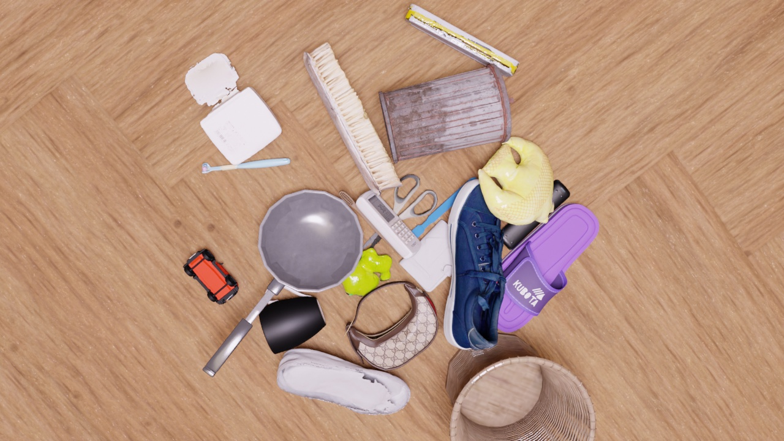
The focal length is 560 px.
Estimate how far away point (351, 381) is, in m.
0.96
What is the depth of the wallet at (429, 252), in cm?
100.6
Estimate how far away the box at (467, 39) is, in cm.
95.1
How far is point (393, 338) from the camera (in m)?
0.97
